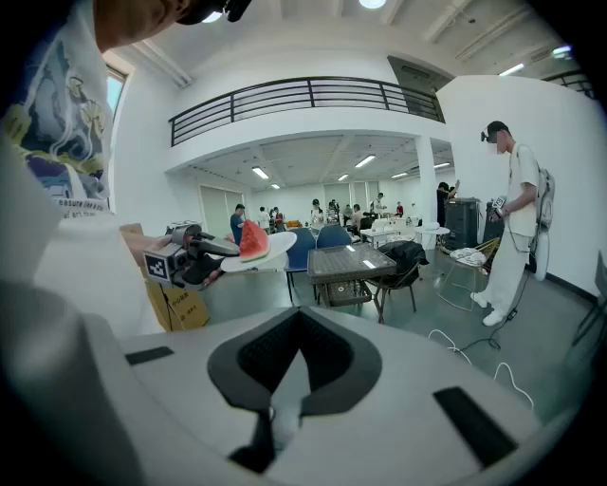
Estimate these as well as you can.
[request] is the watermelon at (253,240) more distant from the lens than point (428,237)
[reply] No
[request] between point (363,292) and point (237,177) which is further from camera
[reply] Point (237,177)
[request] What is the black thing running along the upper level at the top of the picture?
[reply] It is a metal railing along a balcony.
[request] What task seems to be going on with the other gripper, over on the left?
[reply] Holding a plate of fruit
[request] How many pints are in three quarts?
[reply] Six pints
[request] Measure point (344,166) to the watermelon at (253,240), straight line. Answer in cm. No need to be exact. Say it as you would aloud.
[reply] Five hundred eighty-six centimetres
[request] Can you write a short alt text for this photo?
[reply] Fisheye view from a gripper in a bright, busy room with people, tables and chairs.
